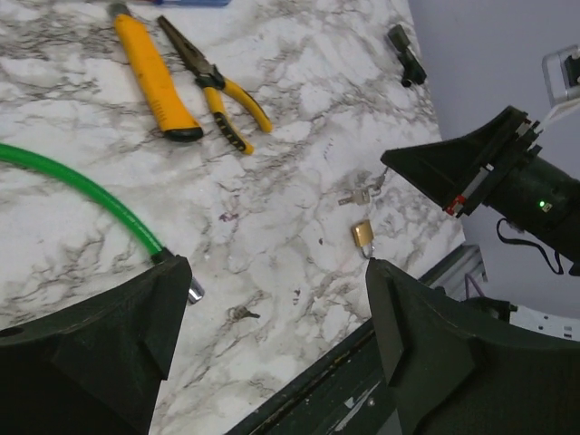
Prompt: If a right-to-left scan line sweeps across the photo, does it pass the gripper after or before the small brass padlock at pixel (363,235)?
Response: after

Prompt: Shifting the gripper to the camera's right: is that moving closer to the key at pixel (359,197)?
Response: yes

